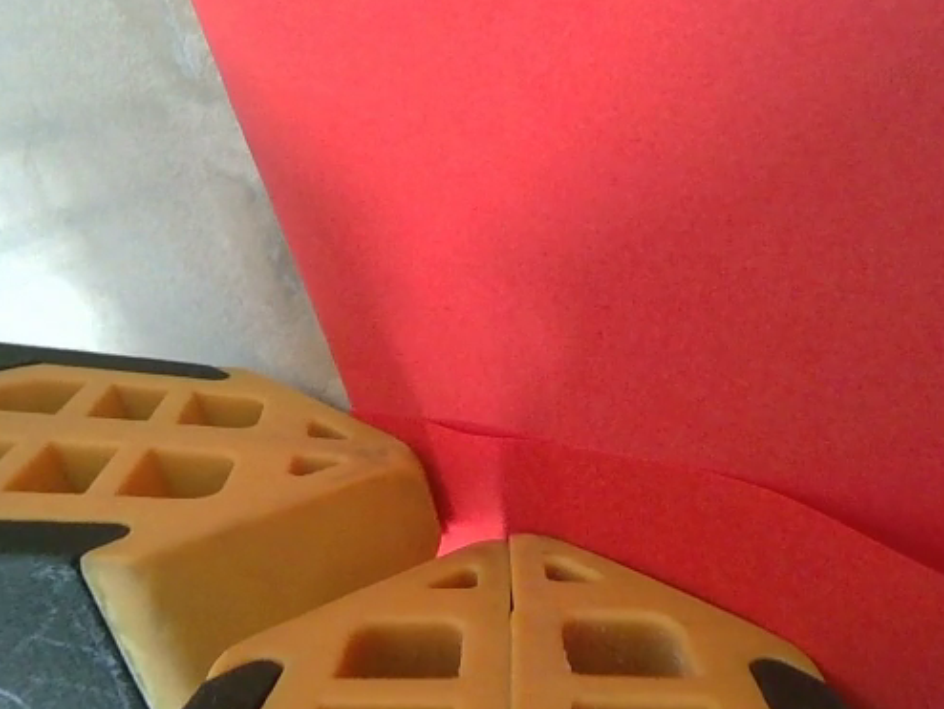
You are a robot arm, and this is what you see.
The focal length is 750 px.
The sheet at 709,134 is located 0.062 meters from the end effector's fingertips.
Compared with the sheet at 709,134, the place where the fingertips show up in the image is lower.
